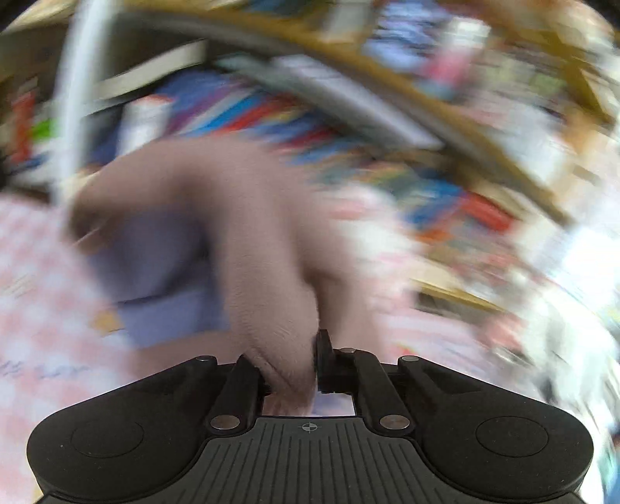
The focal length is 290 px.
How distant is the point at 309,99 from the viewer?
1.113 feet

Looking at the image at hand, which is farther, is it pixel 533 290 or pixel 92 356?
pixel 533 290

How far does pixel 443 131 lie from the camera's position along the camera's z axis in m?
0.44

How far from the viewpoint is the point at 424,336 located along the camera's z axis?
1.493ft

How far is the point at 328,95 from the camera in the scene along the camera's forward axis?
0.32 metres

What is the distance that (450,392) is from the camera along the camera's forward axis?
7.0 centimetres

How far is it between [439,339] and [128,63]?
0.73 m

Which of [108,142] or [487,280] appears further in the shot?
[487,280]

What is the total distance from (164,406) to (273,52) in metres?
0.45

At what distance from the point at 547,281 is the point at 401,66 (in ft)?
1.86

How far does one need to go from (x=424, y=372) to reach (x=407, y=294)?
13.98 inches

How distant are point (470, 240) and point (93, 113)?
0.70 metres

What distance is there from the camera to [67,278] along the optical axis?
0.26 m

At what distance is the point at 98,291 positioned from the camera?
0.27 metres

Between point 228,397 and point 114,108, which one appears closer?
point 228,397

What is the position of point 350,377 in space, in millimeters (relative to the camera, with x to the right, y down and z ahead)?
(13, 37, 92)

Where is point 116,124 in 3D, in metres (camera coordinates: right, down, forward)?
(-0.320, -0.235, 0.353)

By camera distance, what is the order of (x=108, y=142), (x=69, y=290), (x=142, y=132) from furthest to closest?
(x=108, y=142)
(x=142, y=132)
(x=69, y=290)

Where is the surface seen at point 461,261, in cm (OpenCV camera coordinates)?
(31.4, -1.2, 54.9)

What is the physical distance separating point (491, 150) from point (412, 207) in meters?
0.18

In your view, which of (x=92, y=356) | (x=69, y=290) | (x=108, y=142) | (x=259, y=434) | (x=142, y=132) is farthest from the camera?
(x=108, y=142)

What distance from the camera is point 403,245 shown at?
365mm

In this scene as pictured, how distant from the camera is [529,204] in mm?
502
